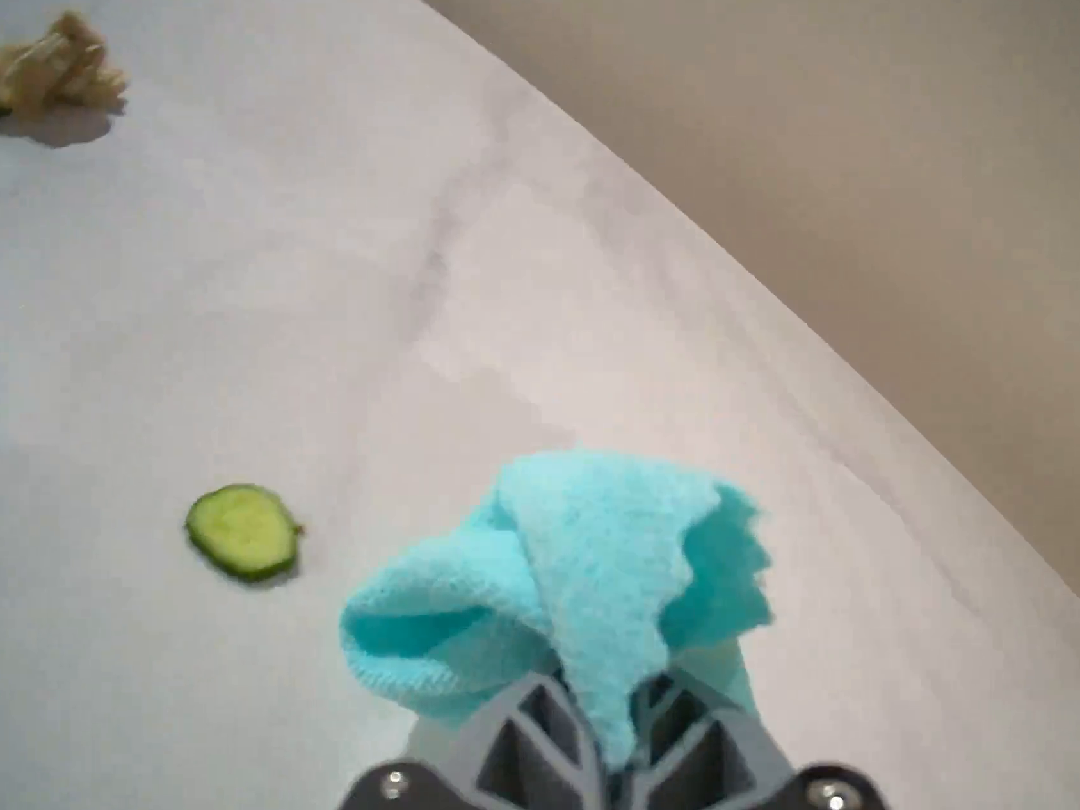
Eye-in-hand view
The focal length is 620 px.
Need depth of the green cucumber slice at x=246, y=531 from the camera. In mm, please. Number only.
166
